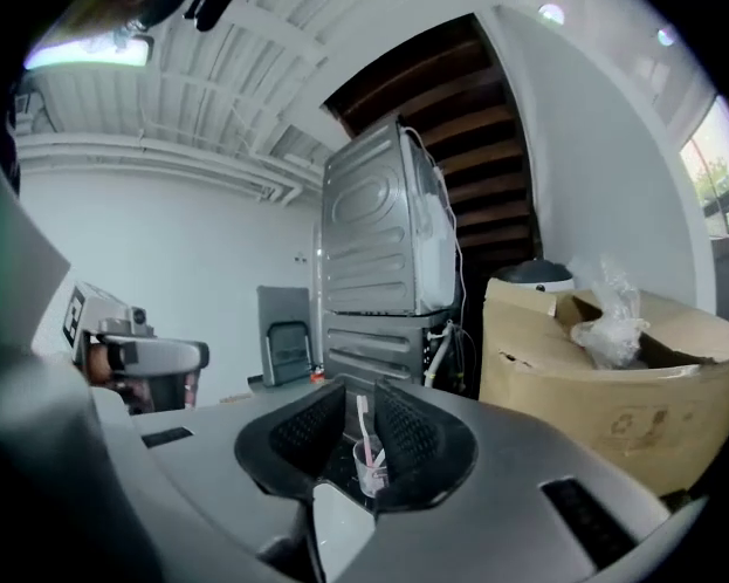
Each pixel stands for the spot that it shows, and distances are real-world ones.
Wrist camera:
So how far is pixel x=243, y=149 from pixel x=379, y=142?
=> About 178.2 centimeters apart.
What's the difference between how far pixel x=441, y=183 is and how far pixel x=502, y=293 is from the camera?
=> Close to 33.1 centimeters.
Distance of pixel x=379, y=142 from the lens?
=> It's roughly 61.3 centimeters from the lens.
